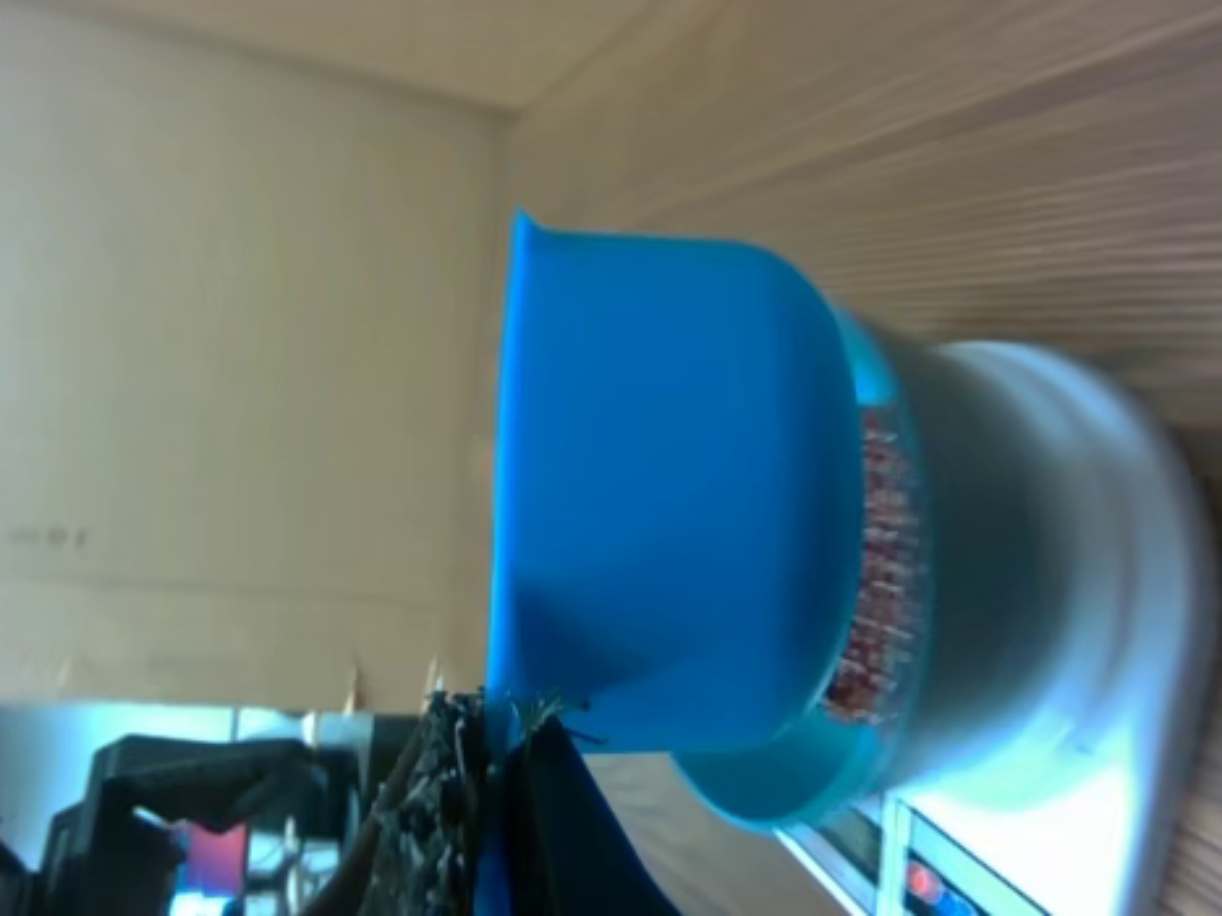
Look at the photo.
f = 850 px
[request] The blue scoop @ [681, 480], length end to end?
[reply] about 2.9 inches
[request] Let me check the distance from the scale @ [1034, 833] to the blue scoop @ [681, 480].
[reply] about 8.6 inches
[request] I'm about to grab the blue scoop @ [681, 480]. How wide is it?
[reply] about 1.9 inches
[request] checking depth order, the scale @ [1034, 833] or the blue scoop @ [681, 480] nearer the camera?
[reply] the blue scoop
